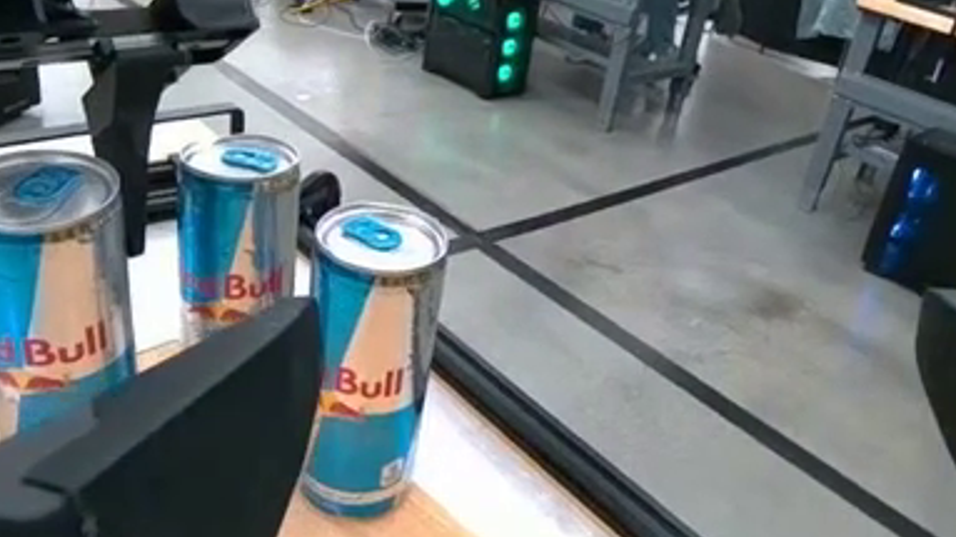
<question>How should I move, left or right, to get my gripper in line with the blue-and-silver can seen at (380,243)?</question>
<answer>left</answer>
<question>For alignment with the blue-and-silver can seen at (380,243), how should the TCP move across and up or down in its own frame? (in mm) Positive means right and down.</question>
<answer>(-75, 71)</answer>
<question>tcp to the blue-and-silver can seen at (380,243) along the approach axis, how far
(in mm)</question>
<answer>199</answer>
